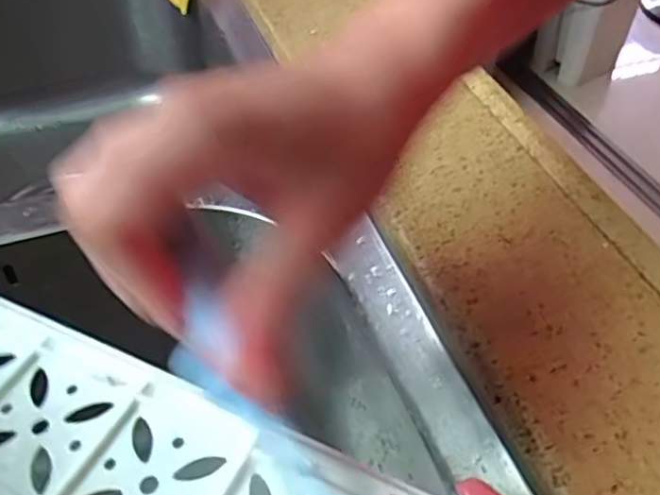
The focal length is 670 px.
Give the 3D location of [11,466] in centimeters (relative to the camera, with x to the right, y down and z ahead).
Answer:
(-8.8, 6.0, 18.8)

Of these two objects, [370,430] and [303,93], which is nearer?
[303,93]

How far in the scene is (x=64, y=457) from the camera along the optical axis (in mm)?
190

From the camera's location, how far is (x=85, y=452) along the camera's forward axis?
191mm

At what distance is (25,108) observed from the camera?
0.599m

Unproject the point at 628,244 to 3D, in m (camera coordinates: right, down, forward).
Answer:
(0.128, -0.002, 0.289)

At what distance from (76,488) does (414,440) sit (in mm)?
137

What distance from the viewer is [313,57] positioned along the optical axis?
0.207 metres

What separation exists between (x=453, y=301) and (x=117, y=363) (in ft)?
0.429

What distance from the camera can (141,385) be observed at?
202 mm

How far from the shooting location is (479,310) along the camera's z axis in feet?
0.871

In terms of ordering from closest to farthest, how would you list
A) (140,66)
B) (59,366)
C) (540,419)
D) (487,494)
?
(487,494)
(59,366)
(540,419)
(140,66)

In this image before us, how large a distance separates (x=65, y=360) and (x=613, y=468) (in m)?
0.178

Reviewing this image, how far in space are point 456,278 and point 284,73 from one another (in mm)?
121

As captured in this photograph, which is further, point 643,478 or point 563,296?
point 563,296

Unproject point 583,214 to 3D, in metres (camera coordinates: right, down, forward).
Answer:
(0.114, -0.015, 0.303)

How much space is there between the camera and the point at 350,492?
0.179m

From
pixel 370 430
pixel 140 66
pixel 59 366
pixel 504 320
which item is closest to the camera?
pixel 59 366

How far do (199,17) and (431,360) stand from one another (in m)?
0.392

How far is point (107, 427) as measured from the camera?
0.195 meters

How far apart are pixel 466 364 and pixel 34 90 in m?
0.503

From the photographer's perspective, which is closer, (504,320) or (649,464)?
(649,464)

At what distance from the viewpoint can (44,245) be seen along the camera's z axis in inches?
13.62
